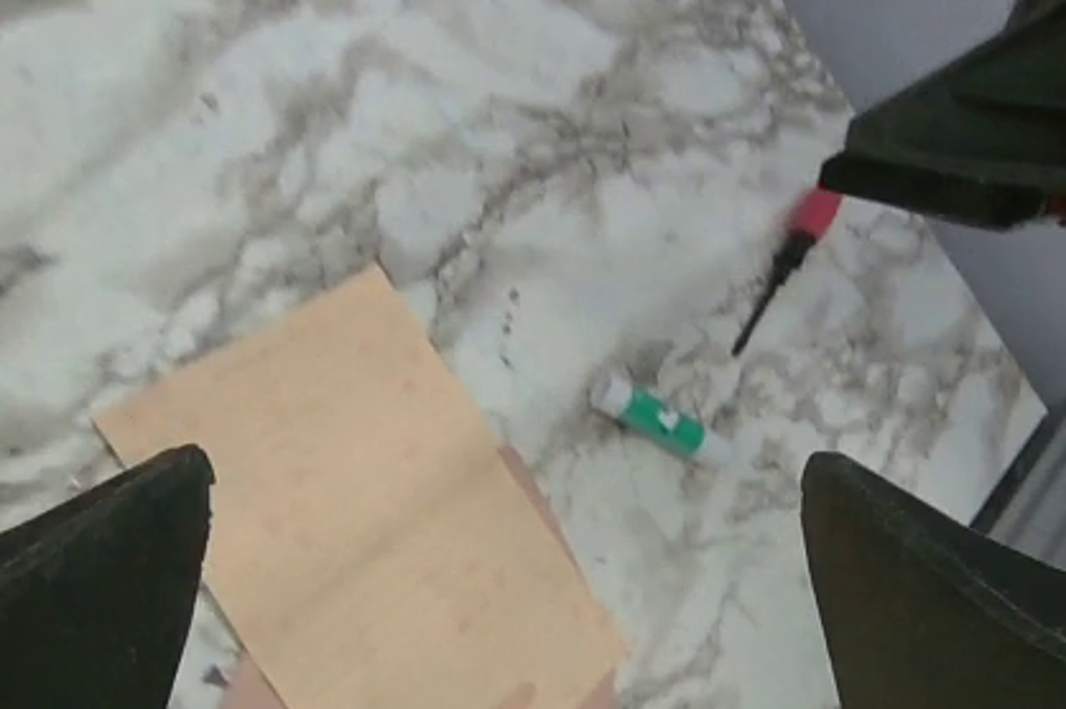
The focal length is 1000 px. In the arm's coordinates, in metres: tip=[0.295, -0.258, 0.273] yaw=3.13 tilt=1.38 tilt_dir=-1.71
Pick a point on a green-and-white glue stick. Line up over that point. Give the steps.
Green-and-white glue stick: at (638, 411)
Going straight down, the gripper lands at: (122, 688)
Offset right in the picture ≈ 0.214 m
Offset up in the picture ≈ 0.145 m
Picture right, in the arm's axes = (cos(yaw), sin(yaw)) = (cos(3.13), sin(3.13)) = (-1.000, 0.012)
Picture up, in the arm's axes = (-sin(yaw), cos(yaw)) = (-0.012, -1.000)
Move = offset right × picture right + offset up × picture up = 0.214 × (-1.000, 0.012) + 0.145 × (-0.012, -1.000) = (-0.216, -0.142) m
Goal = tip + move = (0.295, -0.258) + (-0.216, -0.142) = (0.079, -0.400) m
Length of the move = √((-0.216)² + (-0.142)²) = 0.258 m
Lined up to begin with (within 0.02 m)? 0.258 ≥ 0.02, so no
